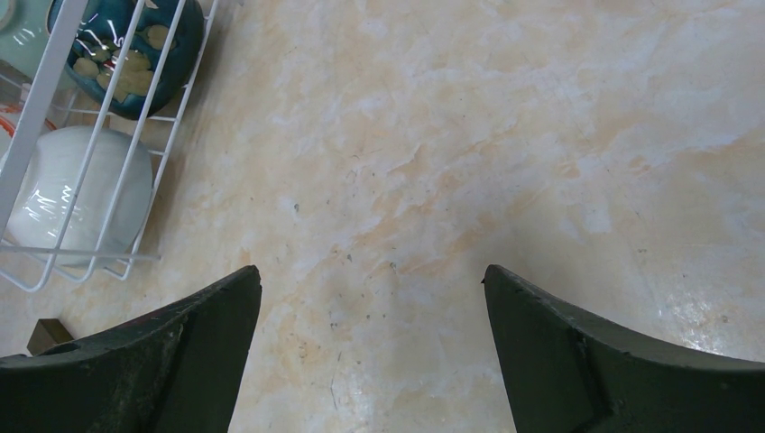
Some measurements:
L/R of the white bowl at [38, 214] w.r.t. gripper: left
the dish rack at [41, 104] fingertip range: 224 mm
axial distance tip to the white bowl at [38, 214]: 93 mm
